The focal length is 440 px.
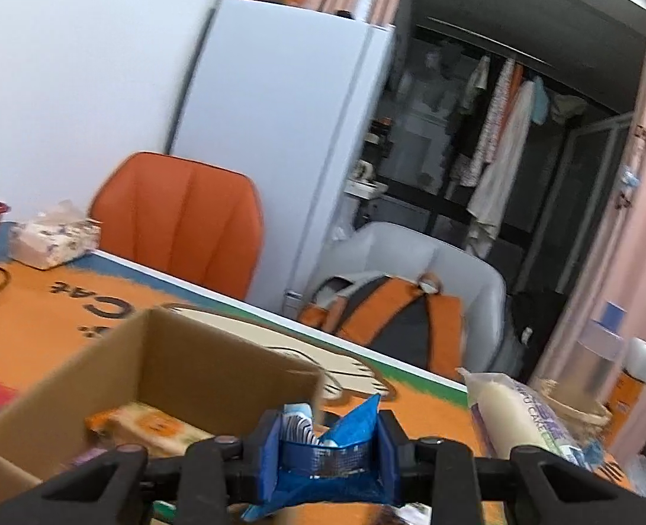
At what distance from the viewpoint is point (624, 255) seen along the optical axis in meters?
1.470

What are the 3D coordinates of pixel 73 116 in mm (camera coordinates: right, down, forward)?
(-562, -347, 850)

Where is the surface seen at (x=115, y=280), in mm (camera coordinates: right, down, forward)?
(-315, 21, 620)

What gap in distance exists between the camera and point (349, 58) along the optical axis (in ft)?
3.816

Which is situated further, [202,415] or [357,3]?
[357,3]

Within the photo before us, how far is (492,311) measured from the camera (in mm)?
938

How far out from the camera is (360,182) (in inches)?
90.47

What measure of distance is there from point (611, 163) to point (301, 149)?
2.069 meters

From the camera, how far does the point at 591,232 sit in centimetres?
226.6

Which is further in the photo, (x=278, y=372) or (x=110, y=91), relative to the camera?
(x=110, y=91)

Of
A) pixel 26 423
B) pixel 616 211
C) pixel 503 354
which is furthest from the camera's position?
pixel 503 354

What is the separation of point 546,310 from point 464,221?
5.043ft

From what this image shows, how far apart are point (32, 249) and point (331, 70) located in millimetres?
926

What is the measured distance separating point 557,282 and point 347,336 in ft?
7.311

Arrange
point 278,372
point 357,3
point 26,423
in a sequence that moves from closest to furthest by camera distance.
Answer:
1. point 26,423
2. point 278,372
3. point 357,3

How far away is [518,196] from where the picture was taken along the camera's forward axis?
318.9cm

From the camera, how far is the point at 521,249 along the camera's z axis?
3220mm

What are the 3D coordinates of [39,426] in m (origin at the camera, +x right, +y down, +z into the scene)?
(-0.160, 0.086, 0.197)

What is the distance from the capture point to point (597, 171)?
241.8 centimetres

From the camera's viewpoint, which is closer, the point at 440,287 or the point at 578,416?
the point at 578,416

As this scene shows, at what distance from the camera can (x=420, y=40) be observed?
298.2cm

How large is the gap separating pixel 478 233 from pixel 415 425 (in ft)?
7.776

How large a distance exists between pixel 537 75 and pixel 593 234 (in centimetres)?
114.0
